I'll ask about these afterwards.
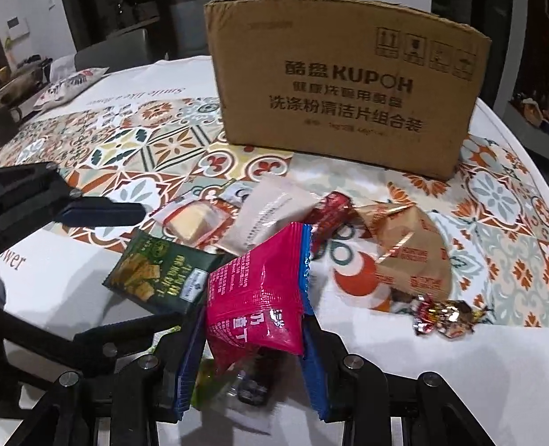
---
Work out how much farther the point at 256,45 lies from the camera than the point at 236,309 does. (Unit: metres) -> The point at 256,45 is farther from the camera than the point at 236,309 by 0.083 m.
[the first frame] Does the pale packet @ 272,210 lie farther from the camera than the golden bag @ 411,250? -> yes
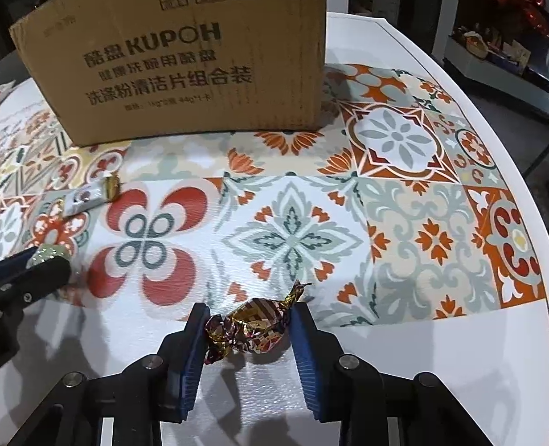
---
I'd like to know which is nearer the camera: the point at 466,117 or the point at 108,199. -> Out of the point at 466,117 and the point at 108,199, closest to the camera is the point at 108,199.
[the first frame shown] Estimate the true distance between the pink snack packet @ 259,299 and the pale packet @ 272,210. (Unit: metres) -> distance from the pink snack packet @ 259,299 to the pale packet @ 272,210 is roughly 0.082 m
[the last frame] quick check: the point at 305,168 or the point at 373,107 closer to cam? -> Of the two, the point at 305,168 and the point at 373,107, the one nearest the camera is the point at 305,168.
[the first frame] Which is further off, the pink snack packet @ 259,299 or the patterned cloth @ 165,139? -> Comparing how far the pink snack packet @ 259,299 and the patterned cloth @ 165,139 are from the camera, the farther is the patterned cloth.
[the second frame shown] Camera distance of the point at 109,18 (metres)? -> The point at 109,18 is at a depth of 0.113 m.
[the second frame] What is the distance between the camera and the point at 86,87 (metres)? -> The camera sees the point at 86,87 at a depth of 0.156 m.
